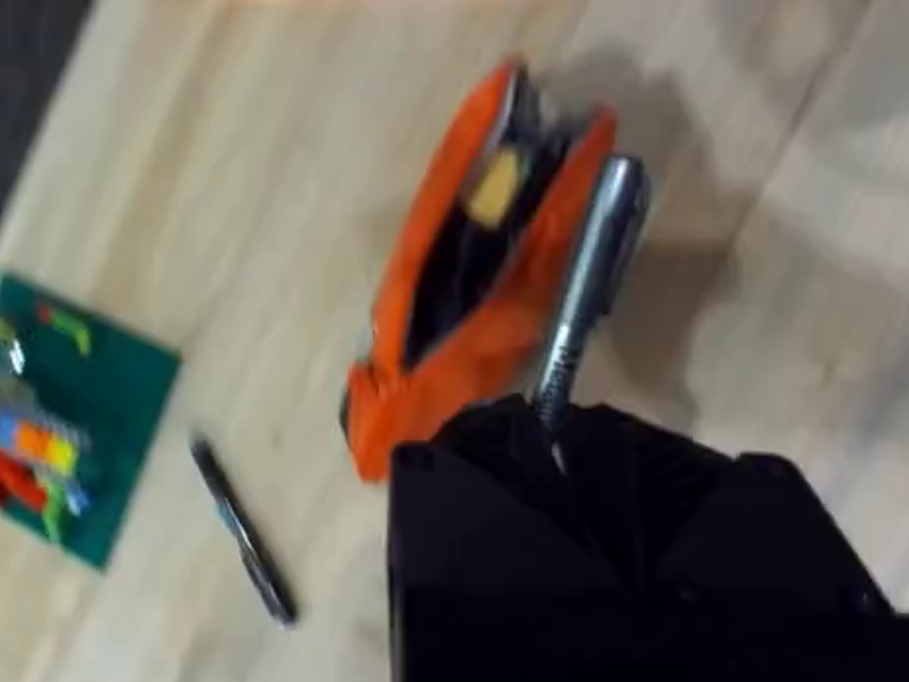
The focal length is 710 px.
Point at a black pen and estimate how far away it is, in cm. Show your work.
Position in the image: (258, 567)
Edge pixels: (192, 440), (290, 623)
Size in the image = √((290 − 192)² + (623 − 440)²) = 208 px
Actual size ≈ 13.5 cm
Depth = focal length × actual size ÷ size in the image = 710 × 13.5 ÷ 208 = 46.1 cm
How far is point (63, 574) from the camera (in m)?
0.511
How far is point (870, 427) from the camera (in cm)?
38.4
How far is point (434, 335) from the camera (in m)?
0.390
